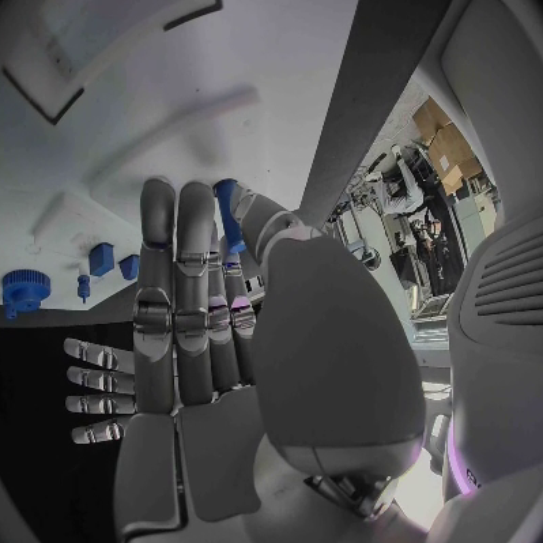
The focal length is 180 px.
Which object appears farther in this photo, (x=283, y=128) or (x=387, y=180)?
(x=387, y=180)

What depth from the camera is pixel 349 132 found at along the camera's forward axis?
0.14m

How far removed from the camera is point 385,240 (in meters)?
3.03

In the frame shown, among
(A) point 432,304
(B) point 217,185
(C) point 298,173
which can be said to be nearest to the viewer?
(B) point 217,185

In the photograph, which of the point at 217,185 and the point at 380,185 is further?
the point at 380,185

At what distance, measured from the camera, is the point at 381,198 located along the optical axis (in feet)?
7.12

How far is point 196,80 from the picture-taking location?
6.2 centimetres

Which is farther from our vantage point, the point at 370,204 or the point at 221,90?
the point at 370,204

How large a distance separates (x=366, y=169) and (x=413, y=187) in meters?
0.64

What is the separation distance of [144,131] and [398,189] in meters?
2.96

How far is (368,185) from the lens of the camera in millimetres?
2432

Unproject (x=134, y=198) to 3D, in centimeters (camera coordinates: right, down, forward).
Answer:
(-9.2, -4.0, 9.9)

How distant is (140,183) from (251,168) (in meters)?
0.08

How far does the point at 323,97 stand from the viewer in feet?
0.31

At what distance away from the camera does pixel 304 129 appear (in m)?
0.12

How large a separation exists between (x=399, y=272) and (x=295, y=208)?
11.339ft

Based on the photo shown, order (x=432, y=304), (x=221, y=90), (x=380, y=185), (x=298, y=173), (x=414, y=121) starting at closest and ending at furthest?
(x=221, y=90)
(x=298, y=173)
(x=414, y=121)
(x=380, y=185)
(x=432, y=304)

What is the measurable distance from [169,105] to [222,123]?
2.9cm

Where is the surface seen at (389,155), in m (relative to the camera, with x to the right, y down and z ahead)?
(1.538, -1.217, 1.922)

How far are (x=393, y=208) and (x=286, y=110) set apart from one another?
2.66 m

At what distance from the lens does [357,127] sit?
0.438ft

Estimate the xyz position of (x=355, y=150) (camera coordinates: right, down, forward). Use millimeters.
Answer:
(88, -102, 165)

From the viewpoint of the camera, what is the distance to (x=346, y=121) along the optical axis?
0.12 meters
